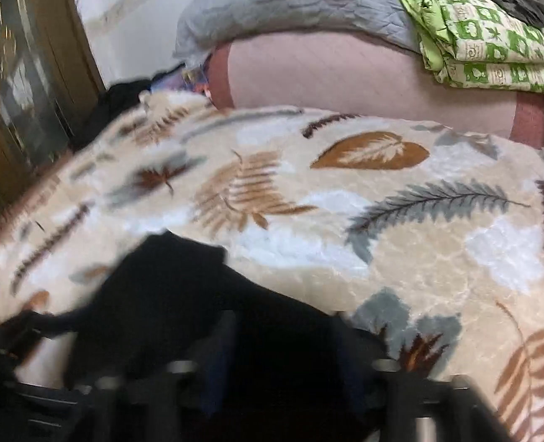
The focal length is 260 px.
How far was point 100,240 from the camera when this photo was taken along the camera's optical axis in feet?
0.965

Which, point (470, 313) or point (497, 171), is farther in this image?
point (497, 171)

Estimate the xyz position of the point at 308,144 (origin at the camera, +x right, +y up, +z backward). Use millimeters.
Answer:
(51, 112, -359)

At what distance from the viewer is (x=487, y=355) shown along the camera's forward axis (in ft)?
0.385

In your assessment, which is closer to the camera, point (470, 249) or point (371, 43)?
point (470, 249)

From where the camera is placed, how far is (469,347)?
0.128 metres

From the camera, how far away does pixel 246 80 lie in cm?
53.6

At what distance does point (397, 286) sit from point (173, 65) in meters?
1.153

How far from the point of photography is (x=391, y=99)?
0.418 metres

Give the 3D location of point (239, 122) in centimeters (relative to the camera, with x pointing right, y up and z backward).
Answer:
(-6.1, 18.8, -46.1)

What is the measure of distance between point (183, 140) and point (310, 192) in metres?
0.304

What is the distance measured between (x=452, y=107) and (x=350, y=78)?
20.6cm

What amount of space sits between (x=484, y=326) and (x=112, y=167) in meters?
0.611

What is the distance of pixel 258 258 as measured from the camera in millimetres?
226

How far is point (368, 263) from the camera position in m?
0.202

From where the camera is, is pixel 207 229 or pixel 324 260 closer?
pixel 324 260

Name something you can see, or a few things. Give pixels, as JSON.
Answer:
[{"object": "wooden door", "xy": [3, 109]}]

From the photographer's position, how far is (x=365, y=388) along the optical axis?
0.063 metres
